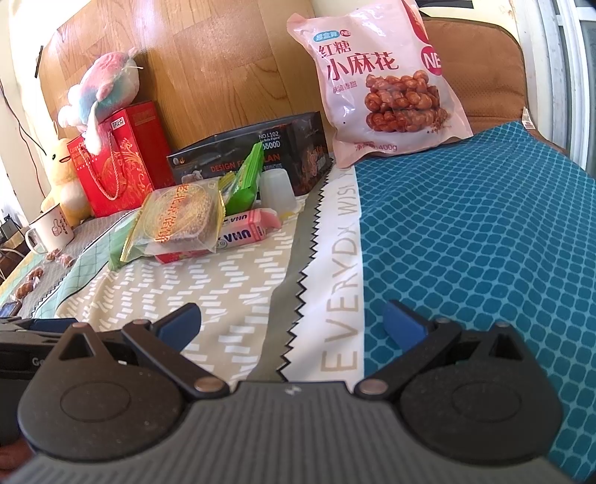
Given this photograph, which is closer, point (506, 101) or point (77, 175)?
point (506, 101)

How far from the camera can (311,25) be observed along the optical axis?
303mm

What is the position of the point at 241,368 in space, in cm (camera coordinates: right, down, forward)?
(-2.8, 7.0, 14.1)

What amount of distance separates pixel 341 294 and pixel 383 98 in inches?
10.49

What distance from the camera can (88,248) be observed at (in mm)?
350

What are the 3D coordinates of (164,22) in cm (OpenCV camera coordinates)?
(-24.9, -42.9, 37.4)

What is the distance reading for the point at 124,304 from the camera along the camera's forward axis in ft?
0.721

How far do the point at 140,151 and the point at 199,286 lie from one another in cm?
36.2

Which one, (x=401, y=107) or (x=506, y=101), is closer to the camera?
(x=401, y=107)

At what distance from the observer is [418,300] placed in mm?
149

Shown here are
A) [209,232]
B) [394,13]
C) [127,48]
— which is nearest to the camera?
[209,232]

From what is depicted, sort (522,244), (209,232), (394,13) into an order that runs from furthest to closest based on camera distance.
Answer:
(394,13) > (209,232) > (522,244)

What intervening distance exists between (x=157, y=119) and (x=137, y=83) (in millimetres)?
94

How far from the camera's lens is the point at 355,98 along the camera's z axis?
31.5cm

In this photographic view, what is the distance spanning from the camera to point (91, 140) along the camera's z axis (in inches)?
14.66

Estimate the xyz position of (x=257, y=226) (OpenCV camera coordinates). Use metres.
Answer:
(-0.031, -0.013, 0.245)

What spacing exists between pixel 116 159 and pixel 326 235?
0.453 metres

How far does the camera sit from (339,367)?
5.14 inches

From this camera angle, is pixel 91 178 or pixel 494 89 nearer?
pixel 494 89

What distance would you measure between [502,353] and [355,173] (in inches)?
10.90

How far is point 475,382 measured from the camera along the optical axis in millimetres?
50

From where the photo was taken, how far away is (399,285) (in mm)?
163

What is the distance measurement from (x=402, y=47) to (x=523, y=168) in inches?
8.41
